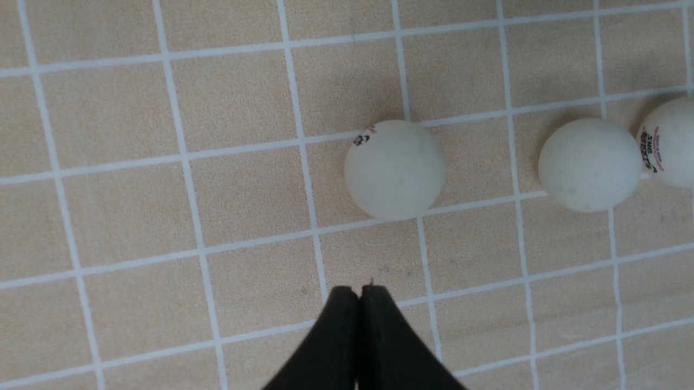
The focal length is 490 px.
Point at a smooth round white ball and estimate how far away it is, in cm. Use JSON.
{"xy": [393, 164], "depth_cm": 17.6}
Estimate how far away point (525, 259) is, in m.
0.23
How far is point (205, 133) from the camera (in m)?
0.20
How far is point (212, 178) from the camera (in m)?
0.20
